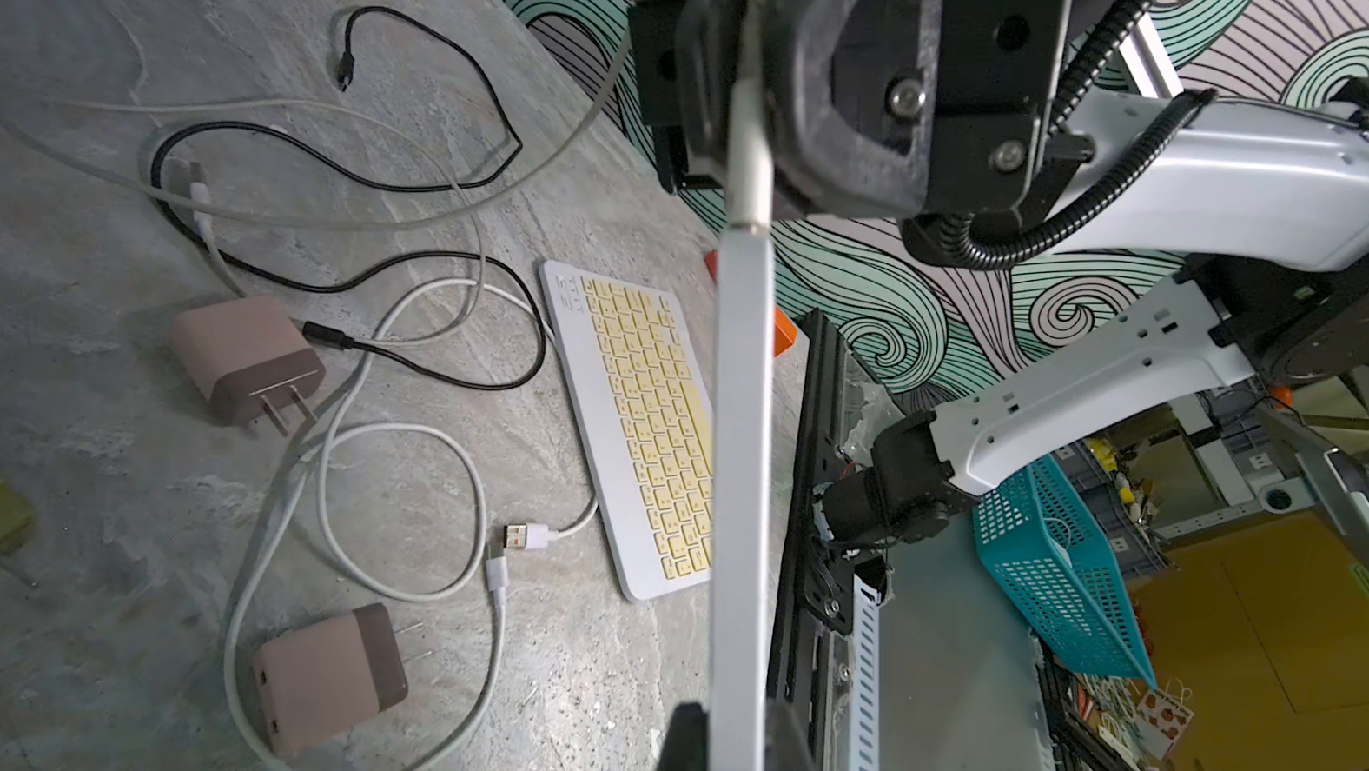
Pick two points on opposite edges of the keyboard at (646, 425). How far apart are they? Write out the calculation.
True size ≈ 23.9 cm
Edge pixels: (608, 278), (688, 587)
Apparent size = √((688 − 608)² + (587 − 278)²) = 319 px
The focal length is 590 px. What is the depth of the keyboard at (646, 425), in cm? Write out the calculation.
Distance = focal length × true size / apparent size = 590 × 23.9 / 319 = 44.2 cm
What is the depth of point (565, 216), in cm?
49.2
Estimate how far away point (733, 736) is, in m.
0.076
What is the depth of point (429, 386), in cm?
34.1
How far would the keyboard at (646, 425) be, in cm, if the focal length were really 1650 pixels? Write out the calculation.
Distance = focal length × true size / apparent size = 1650 × 23.9 / 319 = 123.6 cm
